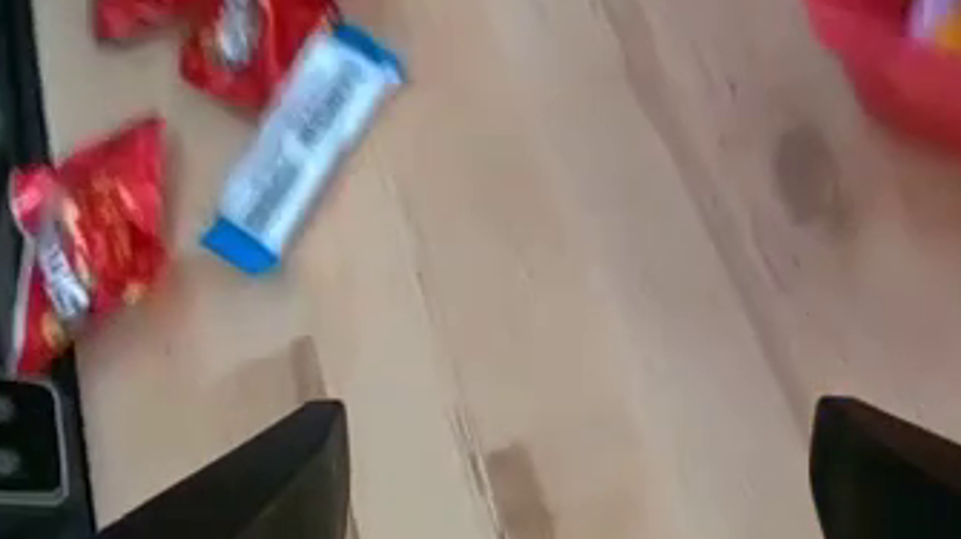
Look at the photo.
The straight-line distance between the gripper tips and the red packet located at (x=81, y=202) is 0.272 m.
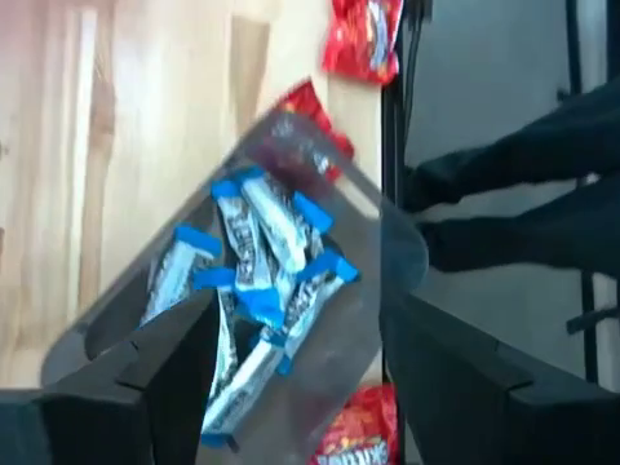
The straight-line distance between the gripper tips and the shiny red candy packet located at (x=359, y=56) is 0.289 m.
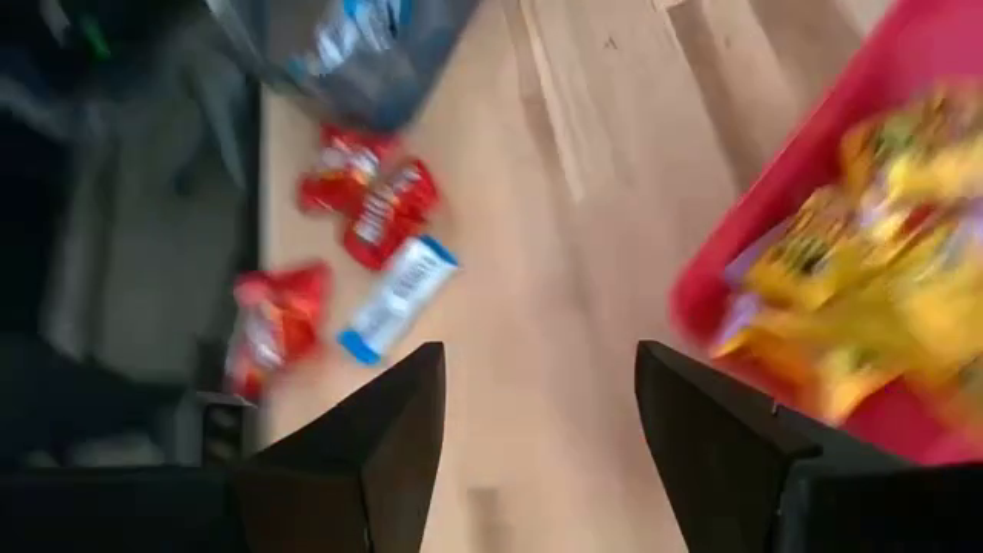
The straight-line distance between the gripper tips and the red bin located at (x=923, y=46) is 0.241 m.
